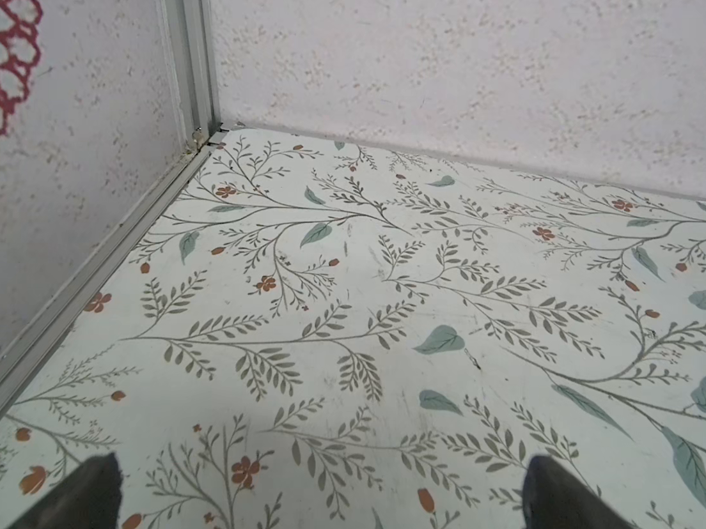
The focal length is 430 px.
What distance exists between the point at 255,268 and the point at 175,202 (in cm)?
9.9

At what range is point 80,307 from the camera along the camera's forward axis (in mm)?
266

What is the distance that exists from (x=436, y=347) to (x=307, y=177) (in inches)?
7.37

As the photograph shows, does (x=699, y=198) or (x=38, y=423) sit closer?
(x=38, y=423)

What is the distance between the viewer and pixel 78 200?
32.4 cm

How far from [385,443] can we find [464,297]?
11.3cm

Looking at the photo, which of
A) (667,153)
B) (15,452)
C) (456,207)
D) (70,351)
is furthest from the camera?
(667,153)

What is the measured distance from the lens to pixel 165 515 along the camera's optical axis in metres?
0.190

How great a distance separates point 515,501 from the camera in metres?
0.213

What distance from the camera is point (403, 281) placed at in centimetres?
30.2

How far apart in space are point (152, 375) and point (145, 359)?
1.2 centimetres

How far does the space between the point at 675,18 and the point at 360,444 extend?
0.399 metres

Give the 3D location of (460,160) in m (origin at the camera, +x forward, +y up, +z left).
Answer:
(0.449, 0.102, -0.108)

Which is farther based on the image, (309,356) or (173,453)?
(309,356)

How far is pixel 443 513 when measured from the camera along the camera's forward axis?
205 millimetres

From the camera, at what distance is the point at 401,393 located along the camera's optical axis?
0.244 metres

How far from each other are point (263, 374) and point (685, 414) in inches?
9.13

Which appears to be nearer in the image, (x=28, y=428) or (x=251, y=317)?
(x=28, y=428)

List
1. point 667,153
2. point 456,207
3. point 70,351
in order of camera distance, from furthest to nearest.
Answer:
point 667,153 > point 456,207 > point 70,351

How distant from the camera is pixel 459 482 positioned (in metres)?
0.215

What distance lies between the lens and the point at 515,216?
0.365 metres

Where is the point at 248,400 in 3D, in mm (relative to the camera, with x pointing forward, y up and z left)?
(230, -67, 57)

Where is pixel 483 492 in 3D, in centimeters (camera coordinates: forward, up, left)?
(21.4, -9.9, -5.9)
